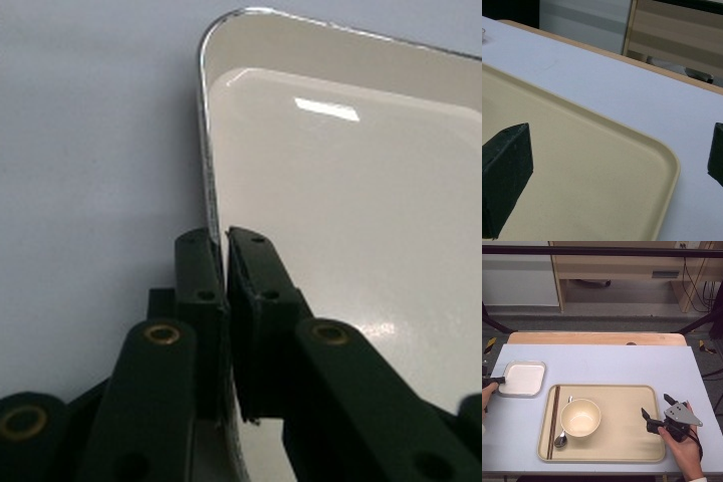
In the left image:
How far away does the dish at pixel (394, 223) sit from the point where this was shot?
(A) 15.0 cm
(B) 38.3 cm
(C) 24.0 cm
A
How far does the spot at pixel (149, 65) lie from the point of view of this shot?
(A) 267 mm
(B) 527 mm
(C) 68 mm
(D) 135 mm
D
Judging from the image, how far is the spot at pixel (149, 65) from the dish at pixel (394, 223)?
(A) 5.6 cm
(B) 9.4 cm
B
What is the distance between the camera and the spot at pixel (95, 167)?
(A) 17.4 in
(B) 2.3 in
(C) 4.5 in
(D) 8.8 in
C
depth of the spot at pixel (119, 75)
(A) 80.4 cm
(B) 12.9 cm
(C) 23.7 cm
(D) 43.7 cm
B
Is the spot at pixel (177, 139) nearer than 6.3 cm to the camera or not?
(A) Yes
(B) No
B
